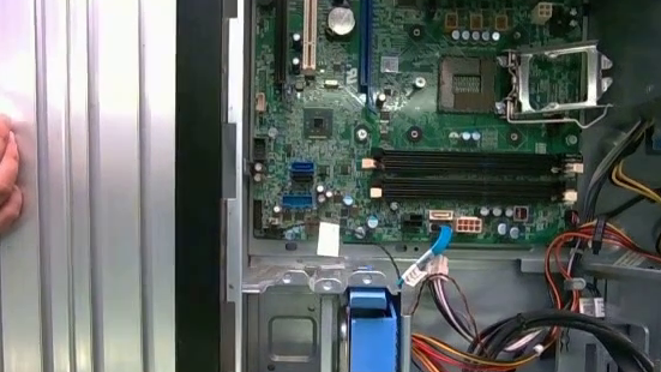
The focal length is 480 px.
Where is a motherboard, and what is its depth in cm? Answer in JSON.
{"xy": [419, 84], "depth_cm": 34.7}
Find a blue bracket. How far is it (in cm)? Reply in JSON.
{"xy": [373, 330], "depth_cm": 21.6}
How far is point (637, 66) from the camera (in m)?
0.300
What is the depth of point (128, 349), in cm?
37.3
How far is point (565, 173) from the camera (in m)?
0.343
